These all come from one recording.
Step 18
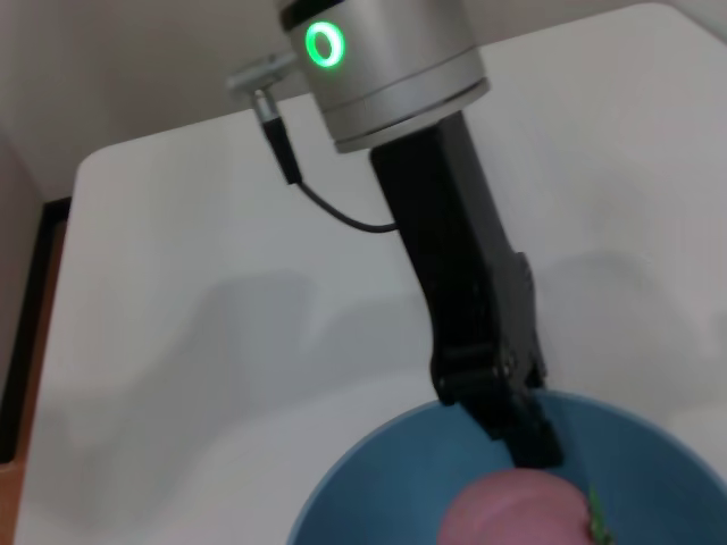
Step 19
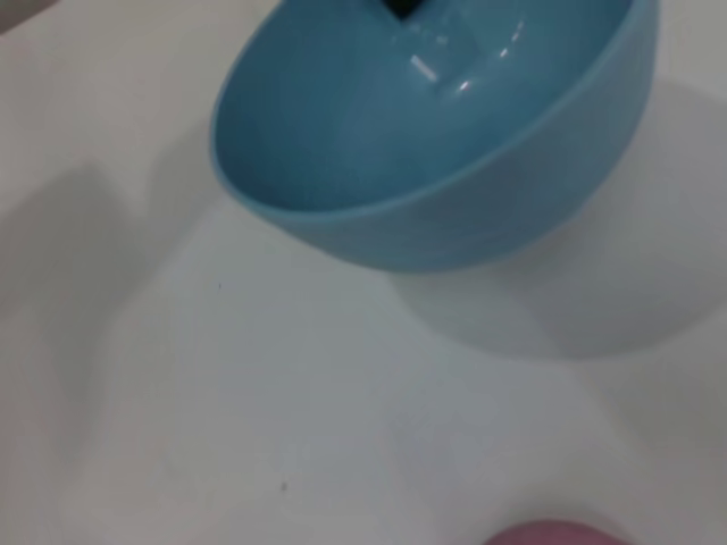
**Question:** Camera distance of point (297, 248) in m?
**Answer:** approx. 0.299 m

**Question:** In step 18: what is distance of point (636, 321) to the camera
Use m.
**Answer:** approx. 0.441 m

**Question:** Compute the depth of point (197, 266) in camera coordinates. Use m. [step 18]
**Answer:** approx. 0.550 m

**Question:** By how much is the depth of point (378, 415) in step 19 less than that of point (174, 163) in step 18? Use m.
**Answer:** 0.414 m

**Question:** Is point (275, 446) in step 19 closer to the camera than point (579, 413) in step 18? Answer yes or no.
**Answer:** yes

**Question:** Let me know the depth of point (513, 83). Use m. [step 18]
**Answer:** approx. 0.648 m

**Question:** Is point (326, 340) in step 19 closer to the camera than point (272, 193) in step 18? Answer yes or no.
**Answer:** yes

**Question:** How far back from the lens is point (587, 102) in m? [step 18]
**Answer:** approx. 0.607 m

